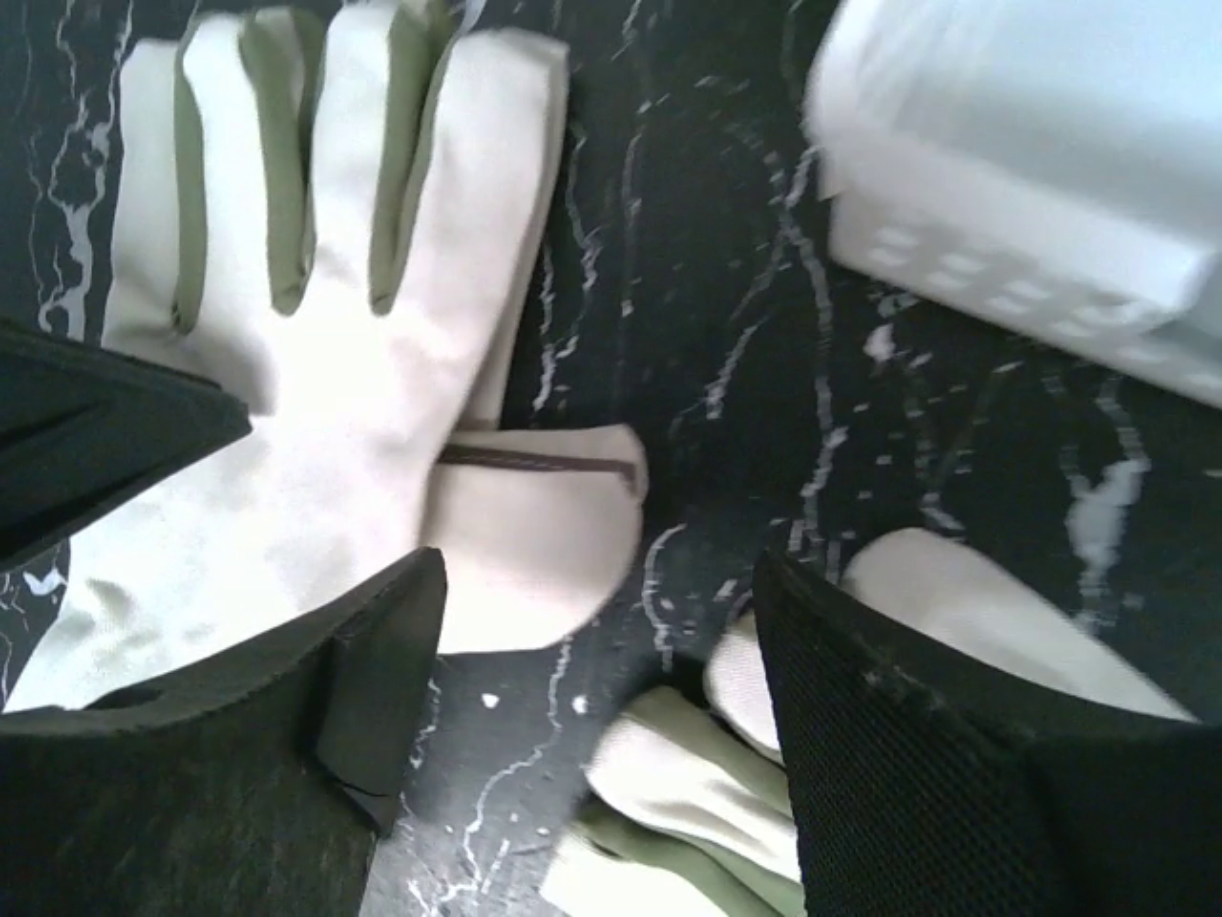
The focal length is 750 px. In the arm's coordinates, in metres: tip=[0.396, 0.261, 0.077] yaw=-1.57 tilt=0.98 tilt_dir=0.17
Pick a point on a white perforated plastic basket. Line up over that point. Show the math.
White perforated plastic basket: at (1033, 199)
Where the gripper would land: (655, 557)
Gap right in the picture ≈ 0.075 m
Gap up in the picture ≈ 0.058 m
Picture right, in the arm's axes = (cos(yaw), sin(yaw)) = (cos(-1.57), sin(-1.57)) = (0.001, -1.000)
Picture up, in the arm's axes = (-sin(yaw), cos(yaw)) = (1.000, 0.001)
Move = gap right * picture right + gap up * picture up = 0.075 * (0.001, -1.000) + 0.058 * (1.000, 0.001) = (0.058, -0.075) m
New position = tip + move = (0.396, 0.261) + (0.058, -0.075) = (0.454, 0.186) m
Length of the move = sqrt(0.058^2 + (-0.075)^2) = 0.095 m
Lined up before moving (within 0.02 m)? 0.095 >= 0.02, so no
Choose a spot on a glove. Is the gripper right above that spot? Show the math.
Glove: at (354, 358)
Where the gripper would land: (655, 557)
Gap right in the picture ≈ -0.079 m
Gap up in the picture ≈ 0.055 m
Picture right, in the arm's axes = (cos(yaw), sin(yaw)) = (cos(-1.57), sin(-1.57)) = (0.001, -1.000)
Picture up, in the arm's axes = (-sin(yaw), cos(yaw)) = (1.000, 0.001)
Move = gap right * picture right + gap up * picture up = -0.079 * (0.001, -1.000) + 0.055 * (1.000, 0.001) = (0.055, 0.079) m
New position = tip + move = (0.396, 0.261) + (0.055, 0.079) = (0.451, 0.340) m
Length of the move = sqrt(0.055^2 + 0.079^2) = 0.096 m
Lined up (within 0.02 m)? 0.096 >= 0.02, so no
